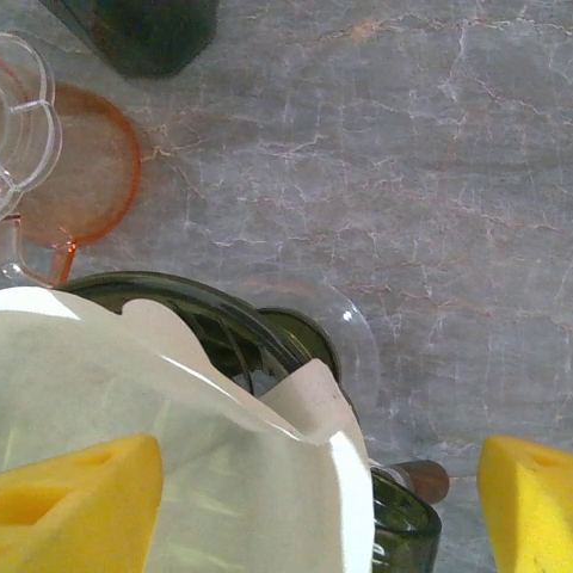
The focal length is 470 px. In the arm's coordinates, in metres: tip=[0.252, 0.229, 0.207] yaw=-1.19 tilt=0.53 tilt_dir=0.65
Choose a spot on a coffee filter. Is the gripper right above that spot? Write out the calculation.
Coffee filter: at (111, 394)
Where the gripper would land: (320, 458)
Gap right in the image: about -0.050 m
Gap up in the image: about 0.010 m
Image right, in the arm's axes = (cos(yaw), sin(yaw)) = (cos(-1.19), sin(-1.19)) = (0.372, -0.928)
Image up, in the arm's axes = (-sin(yaw), cos(yaw)) = (0.928, 0.372)
Move = gap right * image right + gap up * image up = -0.050 * (0.372, -0.928) + 0.010 * (0.928, 0.372) = (-0.009, 0.050) m
New position = tip + move = (0.252, 0.229) + (-0.009, 0.050) = (0.243, 0.279) m
Distance to move = sqrt((-0.009)^2 + 0.050^2) = 0.051 m
Lined up (within 0.02 m)? 0.051 >= 0.02, so no
